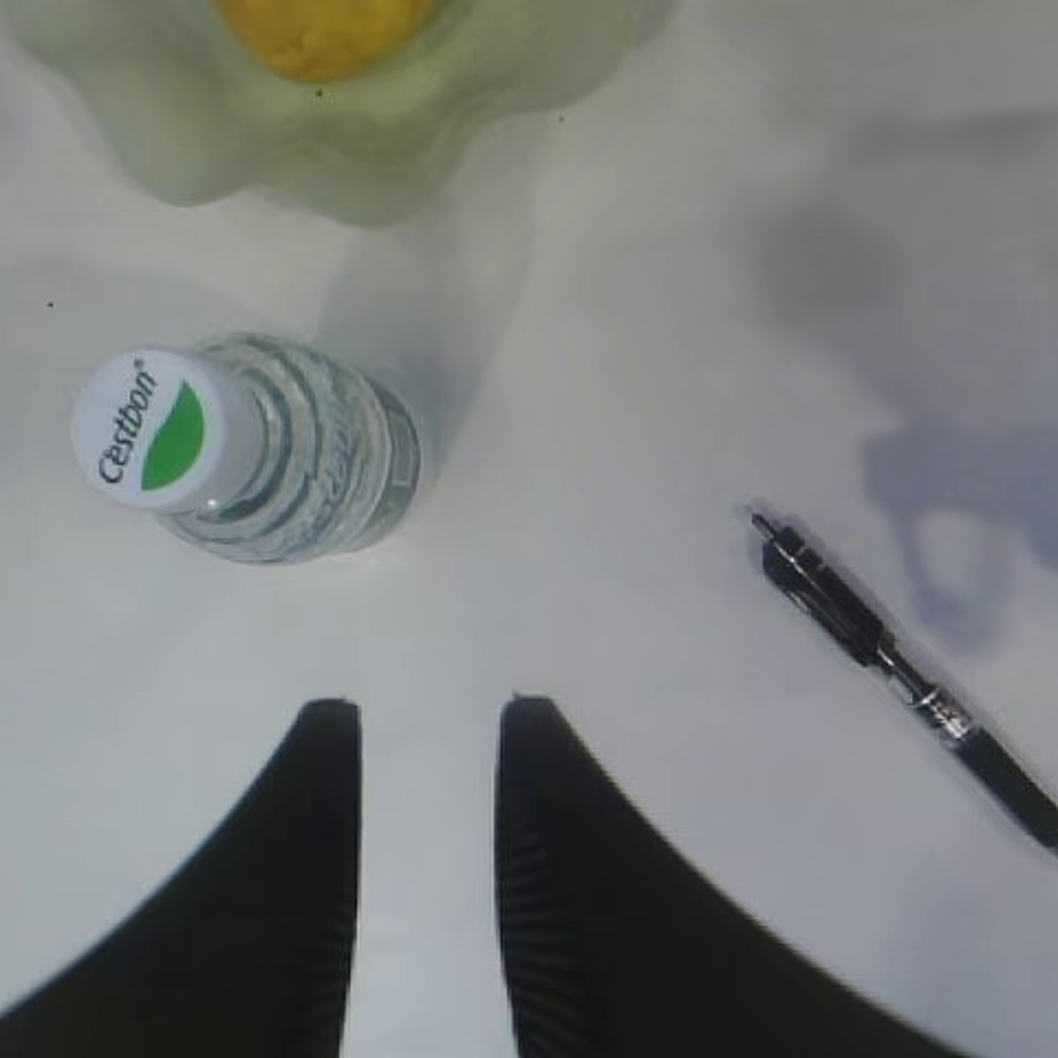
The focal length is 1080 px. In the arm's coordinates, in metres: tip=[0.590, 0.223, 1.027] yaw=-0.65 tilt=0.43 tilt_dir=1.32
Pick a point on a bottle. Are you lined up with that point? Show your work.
Bottle: at (265, 450)
Where the gripper would land: (545, 609)
Offset right in the image ≈ -0.049 m
Offset up in the image ≈ 0.043 m
Image right, in the arm's axes = (cos(yaw), sin(yaw)) = (cos(-0.65), sin(-0.65)) = (0.796, -0.605)
Image up, in the arm's axes = (-sin(yaw), cos(yaw)) = (0.605, 0.796)
Move = offset right × image right + offset up × image up = -0.049 × (0.796, -0.605) + 0.043 × (0.605, 0.796) = (-0.013, 0.064) m
New position = tip + move = (0.590, 0.223) + (-0.013, 0.064) = (0.577, 0.287) m
Length of the move = √((-0.013)² + 0.064²) = 0.065 m
Lined up (within 0.02 m)? 0.065 ≥ 0.02, so no
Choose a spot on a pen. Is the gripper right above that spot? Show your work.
Pen: at (794, 567)
Where the gripper would land: (545, 609)
Offset right in the image ≈ 0.078 m
Offset up in the image ≈ 0.016 m
Image right, in the arm's axes = (cos(yaw), sin(yaw)) = (cos(-0.65), sin(-0.65)) = (0.796, -0.605)
Image up, in the arm's axes = (-sin(yaw), cos(yaw)) = (0.605, 0.796)
Move = offset right × image right + offset up × image up = 0.078 × (0.796, -0.605) + 0.016 × (0.605, 0.796) = (0.072, -0.034) m
New position = tip + move = (0.590, 0.223) + (0.072, -0.034) = (0.662, 0.189) m
Length of the move = √(0.072² + (-0.034)²) = 0.080 m
Lined up (within 0.02 m)? 0.080 ≥ 0.02, so no
